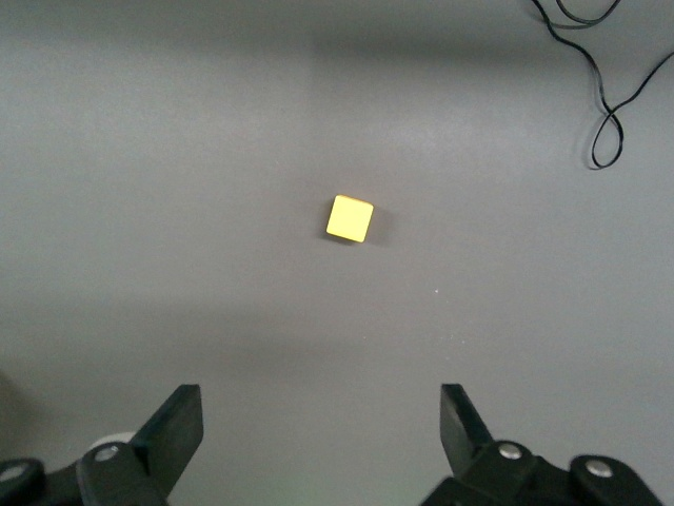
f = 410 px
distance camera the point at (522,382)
Estimated at 59.7cm.

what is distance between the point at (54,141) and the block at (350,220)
Estimated: 43.8cm.

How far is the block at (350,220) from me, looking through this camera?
The camera is 52.3cm from the block at (350,220).

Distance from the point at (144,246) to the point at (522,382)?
My estimate is 58.9cm.

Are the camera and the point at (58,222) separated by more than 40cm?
Yes

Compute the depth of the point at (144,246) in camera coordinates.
About 59.0cm from the camera.

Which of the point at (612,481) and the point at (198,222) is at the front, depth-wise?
The point at (612,481) is in front.

